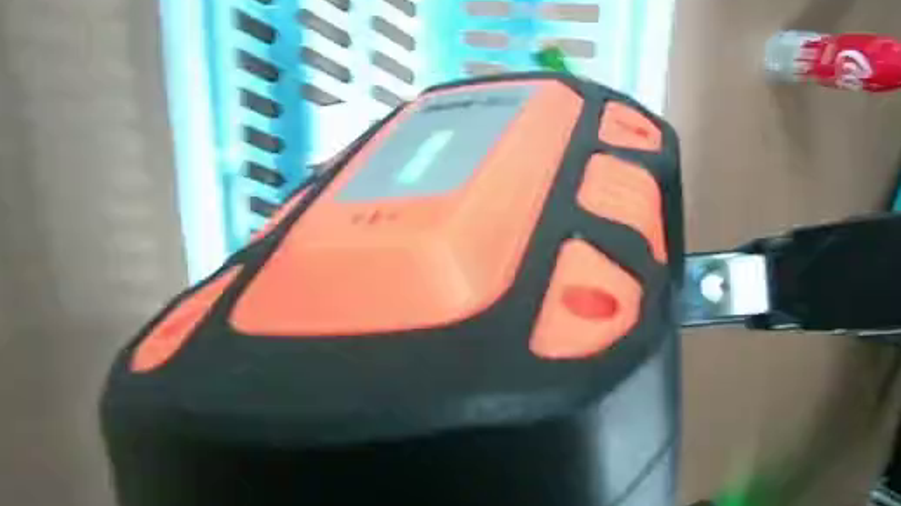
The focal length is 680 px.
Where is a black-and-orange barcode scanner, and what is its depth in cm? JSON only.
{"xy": [390, 437], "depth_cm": 5.5}
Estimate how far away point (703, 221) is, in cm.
72.6
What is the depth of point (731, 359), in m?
0.86
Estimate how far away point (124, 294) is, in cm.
40.1
